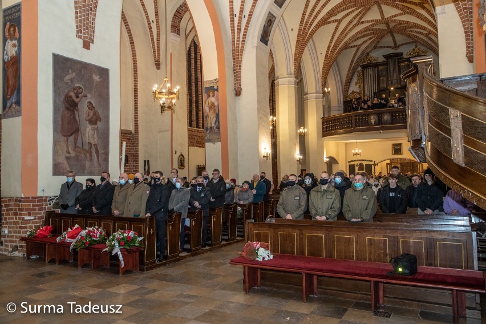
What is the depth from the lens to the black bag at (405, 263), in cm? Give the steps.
Edge pixels: (390, 262), (417, 262)
Real size across the view: about 30.6 cm
Apparent size = 417 - 390 = 27 px
Focal length: about 390 px
Depth = focal length * real size / apparent size = 390 * 30.6 / 27 = 442.0 cm
